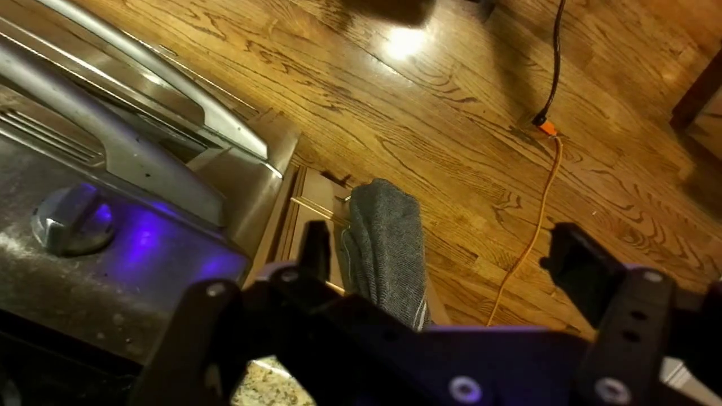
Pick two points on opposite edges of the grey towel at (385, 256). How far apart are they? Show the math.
Physical size ≈ 13.9 cm
Edges: (339, 268), (425, 247)
Size in pixels = √((425 − 339)² + (268 − 247)²) = 89 px
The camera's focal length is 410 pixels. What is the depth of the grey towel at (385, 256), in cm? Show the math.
Distance from the camera = focal length × physical size ÷ size in pixels = 410 × 13.9 ÷ 89 = 64.0 cm
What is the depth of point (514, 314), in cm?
146.3
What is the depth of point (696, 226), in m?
1.414
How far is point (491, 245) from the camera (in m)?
1.369
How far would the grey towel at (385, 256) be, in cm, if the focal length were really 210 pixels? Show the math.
Distance from the camera = focal length × physical size ÷ size in pixels = 210 × 13.9 ÷ 89 = 32.8 cm
